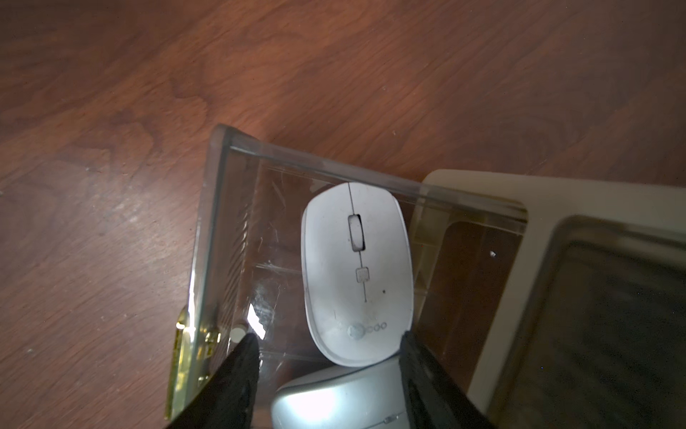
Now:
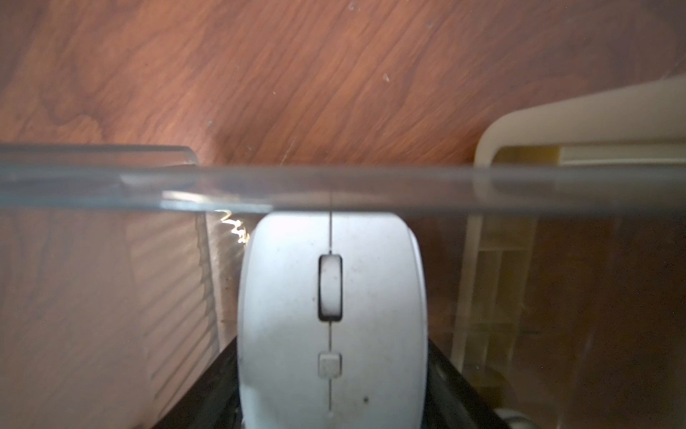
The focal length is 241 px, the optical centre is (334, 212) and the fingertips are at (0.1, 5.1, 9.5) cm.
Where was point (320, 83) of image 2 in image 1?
[356, 124]
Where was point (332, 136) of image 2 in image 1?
[356, 157]
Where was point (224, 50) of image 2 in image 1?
[306, 87]
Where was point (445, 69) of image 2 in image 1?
[425, 138]
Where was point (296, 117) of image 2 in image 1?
[337, 140]
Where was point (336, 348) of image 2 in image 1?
[364, 265]
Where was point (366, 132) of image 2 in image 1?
[375, 160]
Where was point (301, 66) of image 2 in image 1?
[348, 111]
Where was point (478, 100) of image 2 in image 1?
[439, 160]
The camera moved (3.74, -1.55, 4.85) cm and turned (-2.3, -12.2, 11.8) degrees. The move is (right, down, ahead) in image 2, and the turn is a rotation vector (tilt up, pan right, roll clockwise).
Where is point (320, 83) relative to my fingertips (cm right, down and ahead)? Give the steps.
In image 1: (356, 124)
Lens distortion: small
With the camera's turn undone = (356, 124) rotated by (2.3, 12.2, -11.8) degrees = (389, 101)
Shift in x = 389 - 320 = 69 px
Pixels from centre = 389 - 334 = 55 px
Depth = (focal length · move right - pixels from centre · move ahead) / shift = (241 · 3.74 - 55 · 4.85) / 69 = (901.34 - 266.75) / 69 = 634.59 / 69 = 9.2 cm
Right of the camera ≈ -0.5 cm
Down from the camera ≈ -4.6 cm
From the fingertips = (right, down, depth) - fingertips = (-0.5, -4.6, 9.2) - (0.1, 5.1, 9.5) = (-0.6, -9.7, -0.3) cm
Between the fingers? no
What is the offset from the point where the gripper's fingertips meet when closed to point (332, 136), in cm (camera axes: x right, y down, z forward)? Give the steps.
In image 1: (356, 157)
Lens distortion: small
With the camera's turn undone = (356, 157) rotated by (2.3, 12.2, -11.8) degrees = (396, 135)
Shift in x = 396 - 332 = 64 px
Pixels from centre = 396 - 334 = 62 px
Depth = (focal length · move right - pixels from centre · move ahead) / shift = (241 · 3.74 - 62 · 4.85) / 64 = (901.34 - 300.7) / 64 = 600.64 / 64 = 9.4 cm
Right of the camera ≈ -0.1 cm
Down from the camera ≈ -2.8 cm
From the fingertips = (right, down, depth) - fingertips = (-0.1, -2.8, 9.4) - (0.1, 5.1, 9.5) = (-0.2, -7.9, -0.1) cm
Between the fingers? no
